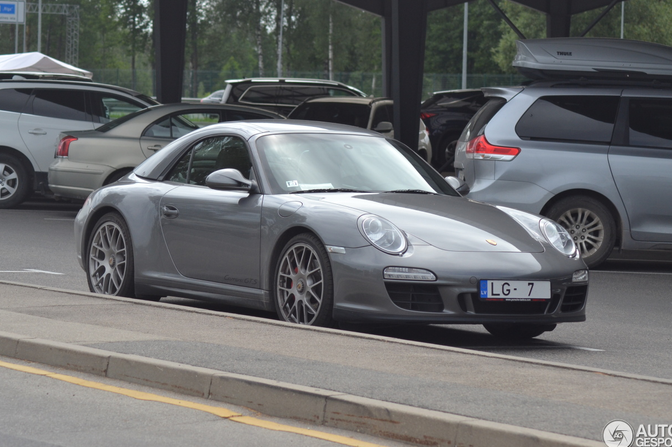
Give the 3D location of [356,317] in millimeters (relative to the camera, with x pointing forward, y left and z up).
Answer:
(6843, -127, -583)

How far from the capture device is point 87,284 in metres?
9.70

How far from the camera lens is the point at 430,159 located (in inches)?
850

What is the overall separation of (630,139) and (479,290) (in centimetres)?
563

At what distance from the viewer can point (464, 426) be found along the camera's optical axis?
4.48 metres

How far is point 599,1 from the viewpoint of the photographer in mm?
30387

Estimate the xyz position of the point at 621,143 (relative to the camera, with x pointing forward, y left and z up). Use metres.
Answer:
(11.69, -3.04, 0.85)

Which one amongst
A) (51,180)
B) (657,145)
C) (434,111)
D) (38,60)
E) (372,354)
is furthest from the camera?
(38,60)

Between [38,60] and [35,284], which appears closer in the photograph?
[35,284]

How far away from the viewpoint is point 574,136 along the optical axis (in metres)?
11.7

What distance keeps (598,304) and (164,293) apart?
3772 millimetres

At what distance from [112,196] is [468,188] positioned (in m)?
2.83

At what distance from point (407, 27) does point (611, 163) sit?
6.26 meters

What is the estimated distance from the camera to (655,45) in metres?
12.6

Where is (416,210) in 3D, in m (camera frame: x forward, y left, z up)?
(7.22, -0.53, 0.08)

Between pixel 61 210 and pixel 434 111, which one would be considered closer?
pixel 61 210

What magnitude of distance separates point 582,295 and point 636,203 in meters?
4.52

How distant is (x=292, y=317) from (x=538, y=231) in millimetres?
1766

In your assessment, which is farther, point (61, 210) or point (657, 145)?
point (61, 210)

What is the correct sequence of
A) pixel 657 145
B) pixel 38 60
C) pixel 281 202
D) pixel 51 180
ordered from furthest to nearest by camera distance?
pixel 38 60 > pixel 51 180 > pixel 657 145 > pixel 281 202

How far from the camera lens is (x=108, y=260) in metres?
8.79

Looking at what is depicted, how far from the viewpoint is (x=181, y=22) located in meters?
20.8

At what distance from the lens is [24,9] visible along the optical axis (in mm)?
66253
